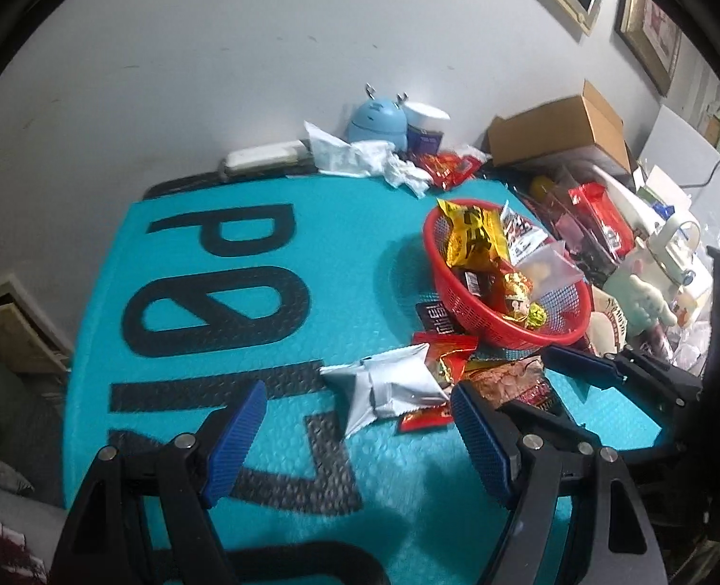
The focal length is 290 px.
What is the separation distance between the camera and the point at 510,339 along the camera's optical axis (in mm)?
192

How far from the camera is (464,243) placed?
0.774ft

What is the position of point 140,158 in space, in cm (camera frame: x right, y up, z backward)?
(-32.9, 20.7, -31.5)

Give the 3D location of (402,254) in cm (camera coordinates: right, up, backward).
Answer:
(4.3, 3.9, -29.7)

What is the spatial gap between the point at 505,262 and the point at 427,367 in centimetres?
10.9

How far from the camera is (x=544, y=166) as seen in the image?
0.437 metres

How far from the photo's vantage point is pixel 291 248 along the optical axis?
0.914 feet

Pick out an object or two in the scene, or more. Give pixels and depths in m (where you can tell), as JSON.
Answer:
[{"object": "cardboard box", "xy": [557, 123], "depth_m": 0.339}, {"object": "red mesh basket", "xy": [490, 325]}, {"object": "plush bottle", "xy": [643, 287]}, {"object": "silver packet", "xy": [391, 386], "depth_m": 0.166}]

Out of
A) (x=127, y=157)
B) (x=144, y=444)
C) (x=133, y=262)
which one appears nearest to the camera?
(x=144, y=444)

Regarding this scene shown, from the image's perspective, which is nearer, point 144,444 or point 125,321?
point 144,444

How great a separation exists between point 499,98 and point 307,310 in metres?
0.543

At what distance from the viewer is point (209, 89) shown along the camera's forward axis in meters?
0.292

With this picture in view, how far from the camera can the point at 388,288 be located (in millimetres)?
264

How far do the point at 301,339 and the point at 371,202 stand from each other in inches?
8.01

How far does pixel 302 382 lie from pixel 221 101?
0.384 m

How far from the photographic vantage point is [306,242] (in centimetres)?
28.6

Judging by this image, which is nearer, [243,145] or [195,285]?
[195,285]

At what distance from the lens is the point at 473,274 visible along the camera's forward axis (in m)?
0.253
